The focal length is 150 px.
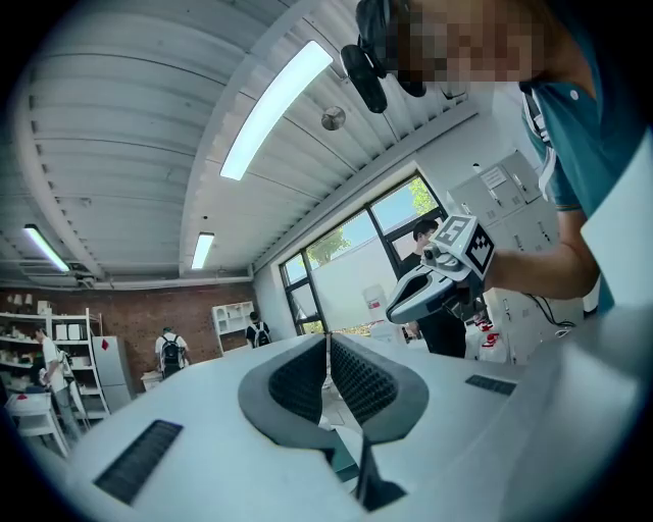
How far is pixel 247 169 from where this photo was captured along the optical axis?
4.617 ft

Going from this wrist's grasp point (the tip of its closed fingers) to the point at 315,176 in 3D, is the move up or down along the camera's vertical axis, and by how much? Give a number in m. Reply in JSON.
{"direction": "up", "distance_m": 1.144}

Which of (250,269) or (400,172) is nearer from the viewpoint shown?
(400,172)

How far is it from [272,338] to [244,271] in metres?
1.985

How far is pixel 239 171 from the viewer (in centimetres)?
106.2

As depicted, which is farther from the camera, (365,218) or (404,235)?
(365,218)

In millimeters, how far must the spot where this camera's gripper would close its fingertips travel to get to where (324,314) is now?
3023

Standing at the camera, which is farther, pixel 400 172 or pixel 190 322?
pixel 190 322

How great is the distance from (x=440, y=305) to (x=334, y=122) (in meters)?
1.277

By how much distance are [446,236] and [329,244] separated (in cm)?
274.0

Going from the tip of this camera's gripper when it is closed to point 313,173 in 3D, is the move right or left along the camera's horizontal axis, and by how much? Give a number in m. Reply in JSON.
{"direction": "left", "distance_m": 0.164}

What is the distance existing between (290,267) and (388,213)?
98.15 inches

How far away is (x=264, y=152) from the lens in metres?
1.295

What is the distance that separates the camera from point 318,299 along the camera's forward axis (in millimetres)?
3042

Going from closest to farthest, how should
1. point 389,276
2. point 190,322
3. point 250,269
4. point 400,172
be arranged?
point 400,172 → point 389,276 → point 190,322 → point 250,269

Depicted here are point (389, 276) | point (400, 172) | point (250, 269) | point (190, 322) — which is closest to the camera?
point (400, 172)

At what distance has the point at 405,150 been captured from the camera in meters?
1.569

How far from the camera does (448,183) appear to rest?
138.1 centimetres

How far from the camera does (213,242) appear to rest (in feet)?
7.821

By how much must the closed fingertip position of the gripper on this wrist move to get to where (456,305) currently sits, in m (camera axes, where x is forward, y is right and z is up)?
(0.066, 0.178, -0.012)

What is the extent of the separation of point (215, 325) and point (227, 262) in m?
1.476

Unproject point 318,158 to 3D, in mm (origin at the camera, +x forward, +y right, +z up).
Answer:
(1597, -84, 1181)

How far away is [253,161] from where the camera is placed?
1340 mm

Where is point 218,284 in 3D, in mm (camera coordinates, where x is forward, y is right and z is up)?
(3375, -2685, -632)

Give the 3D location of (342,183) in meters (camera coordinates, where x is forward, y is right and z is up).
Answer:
(2.154, 0.243, 1.155)

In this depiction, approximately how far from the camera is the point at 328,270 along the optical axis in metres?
2.921

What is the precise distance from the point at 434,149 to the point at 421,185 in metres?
0.535
